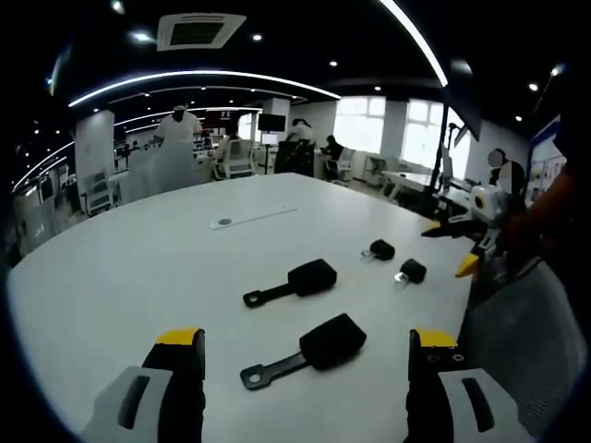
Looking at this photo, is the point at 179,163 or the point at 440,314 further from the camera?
the point at 179,163

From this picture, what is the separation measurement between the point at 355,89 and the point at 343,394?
6001 mm

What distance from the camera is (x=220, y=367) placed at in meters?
0.18

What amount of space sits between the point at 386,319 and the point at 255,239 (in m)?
0.33

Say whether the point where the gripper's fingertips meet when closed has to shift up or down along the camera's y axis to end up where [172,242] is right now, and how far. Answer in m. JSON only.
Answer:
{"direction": "up", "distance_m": 0.042}

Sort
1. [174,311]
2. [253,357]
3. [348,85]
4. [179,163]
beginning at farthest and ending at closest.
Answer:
1. [348,85]
2. [179,163]
3. [174,311]
4. [253,357]

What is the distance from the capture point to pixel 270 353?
0.21 m

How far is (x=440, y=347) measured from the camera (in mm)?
68

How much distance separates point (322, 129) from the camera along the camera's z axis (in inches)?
214.96

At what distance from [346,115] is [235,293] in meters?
5.82

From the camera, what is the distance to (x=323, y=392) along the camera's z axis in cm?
16.7

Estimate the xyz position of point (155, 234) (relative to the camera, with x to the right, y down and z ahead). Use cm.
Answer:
(-41.6, -0.2, 43.1)

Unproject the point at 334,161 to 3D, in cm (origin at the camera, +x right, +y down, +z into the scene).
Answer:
(66.1, -162.5, 406.7)

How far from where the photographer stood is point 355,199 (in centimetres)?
81.7

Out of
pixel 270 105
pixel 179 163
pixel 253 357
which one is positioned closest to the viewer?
pixel 253 357

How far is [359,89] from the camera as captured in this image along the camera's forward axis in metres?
4.10

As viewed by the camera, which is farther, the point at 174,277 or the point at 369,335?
the point at 174,277

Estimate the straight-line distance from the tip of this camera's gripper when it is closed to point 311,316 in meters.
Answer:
0.17

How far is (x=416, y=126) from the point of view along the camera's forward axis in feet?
11.58

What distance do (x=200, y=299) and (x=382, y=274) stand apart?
1.120 ft

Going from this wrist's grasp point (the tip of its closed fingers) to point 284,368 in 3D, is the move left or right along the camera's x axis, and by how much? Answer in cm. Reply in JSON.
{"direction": "left", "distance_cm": 2.7}

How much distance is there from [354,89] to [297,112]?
236.7 centimetres

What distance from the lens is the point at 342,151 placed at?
4039 mm

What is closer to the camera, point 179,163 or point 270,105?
point 179,163

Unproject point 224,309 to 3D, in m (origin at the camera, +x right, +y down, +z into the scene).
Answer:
(-0.121, 0.112, 0.265)

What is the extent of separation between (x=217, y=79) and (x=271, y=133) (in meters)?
2.84

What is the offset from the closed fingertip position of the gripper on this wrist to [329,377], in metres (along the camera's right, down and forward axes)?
(0.025, 0.109, 0.071)
